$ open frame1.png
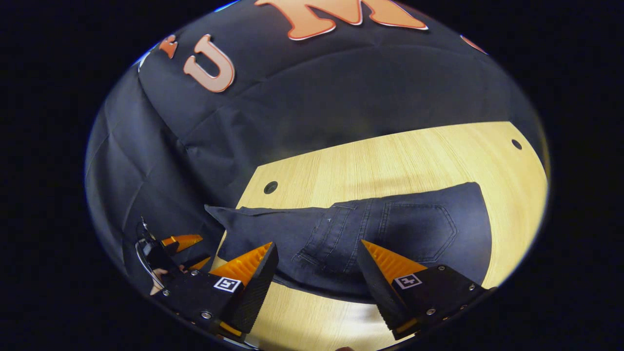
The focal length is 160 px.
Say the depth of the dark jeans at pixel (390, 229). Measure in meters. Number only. 0.205
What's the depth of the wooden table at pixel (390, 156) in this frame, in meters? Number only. 0.367
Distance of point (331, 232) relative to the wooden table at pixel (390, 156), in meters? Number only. 0.266
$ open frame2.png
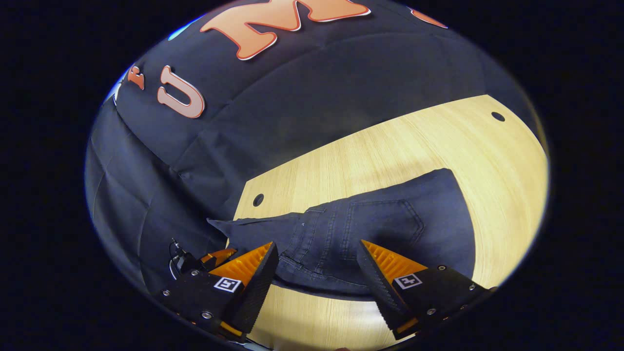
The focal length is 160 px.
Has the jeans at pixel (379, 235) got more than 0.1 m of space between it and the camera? Yes
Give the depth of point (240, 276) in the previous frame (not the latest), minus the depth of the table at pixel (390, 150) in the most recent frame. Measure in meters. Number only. -0.263
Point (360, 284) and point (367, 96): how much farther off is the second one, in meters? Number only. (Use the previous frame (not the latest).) 0.197
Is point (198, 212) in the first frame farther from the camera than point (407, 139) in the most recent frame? Yes
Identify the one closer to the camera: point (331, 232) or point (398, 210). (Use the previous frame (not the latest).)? point (398, 210)
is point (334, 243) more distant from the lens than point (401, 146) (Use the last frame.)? No
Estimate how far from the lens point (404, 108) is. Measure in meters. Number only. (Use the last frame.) 0.379
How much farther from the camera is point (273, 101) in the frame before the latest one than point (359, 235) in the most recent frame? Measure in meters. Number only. 0.196
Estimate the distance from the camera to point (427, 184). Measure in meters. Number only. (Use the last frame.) 0.212
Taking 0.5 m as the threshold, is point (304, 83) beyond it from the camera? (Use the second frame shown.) No
